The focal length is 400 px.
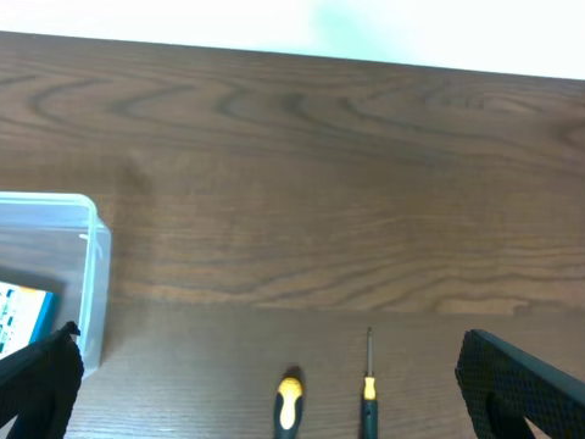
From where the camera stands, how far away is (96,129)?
1.617ft

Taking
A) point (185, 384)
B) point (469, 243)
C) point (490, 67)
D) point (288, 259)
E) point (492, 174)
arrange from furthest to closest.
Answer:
point (490, 67), point (492, 174), point (469, 243), point (288, 259), point (185, 384)

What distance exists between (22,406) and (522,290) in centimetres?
56.5

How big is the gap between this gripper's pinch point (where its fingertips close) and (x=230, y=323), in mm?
375

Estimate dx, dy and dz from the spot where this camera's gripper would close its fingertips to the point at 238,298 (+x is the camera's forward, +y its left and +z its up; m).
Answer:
(0.369, 0.058, -0.058)

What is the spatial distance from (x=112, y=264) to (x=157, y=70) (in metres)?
0.269

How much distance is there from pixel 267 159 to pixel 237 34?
17.4cm

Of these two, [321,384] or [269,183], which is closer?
[321,384]

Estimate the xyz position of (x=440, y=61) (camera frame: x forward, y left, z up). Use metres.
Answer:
(0.586, -0.214, 0.229)

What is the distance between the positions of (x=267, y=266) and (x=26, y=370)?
40.7cm

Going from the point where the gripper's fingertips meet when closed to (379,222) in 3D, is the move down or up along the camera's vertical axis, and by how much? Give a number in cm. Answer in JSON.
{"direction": "up", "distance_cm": 3.0}

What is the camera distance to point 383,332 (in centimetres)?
47.8

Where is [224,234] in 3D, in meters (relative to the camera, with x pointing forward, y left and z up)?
(0.481, 0.084, -0.019)

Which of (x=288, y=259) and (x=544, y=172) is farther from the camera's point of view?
(x=544, y=172)

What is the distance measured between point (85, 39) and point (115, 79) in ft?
0.250

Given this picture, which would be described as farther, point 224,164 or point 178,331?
point 224,164

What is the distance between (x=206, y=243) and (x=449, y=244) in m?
0.308

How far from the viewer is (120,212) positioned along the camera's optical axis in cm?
46.9

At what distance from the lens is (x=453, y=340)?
0.488 metres

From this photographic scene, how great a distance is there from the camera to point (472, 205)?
54.2 centimetres

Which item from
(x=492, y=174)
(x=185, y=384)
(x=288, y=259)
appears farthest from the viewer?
(x=492, y=174)

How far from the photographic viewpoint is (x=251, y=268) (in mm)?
475

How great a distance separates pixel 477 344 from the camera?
90 millimetres

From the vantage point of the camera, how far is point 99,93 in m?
0.506

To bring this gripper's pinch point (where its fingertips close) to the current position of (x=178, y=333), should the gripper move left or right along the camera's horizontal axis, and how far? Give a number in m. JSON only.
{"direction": "left", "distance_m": 0.123}

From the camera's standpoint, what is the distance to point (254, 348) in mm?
451

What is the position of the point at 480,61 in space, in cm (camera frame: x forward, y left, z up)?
(58.5, -27.0, 22.7)
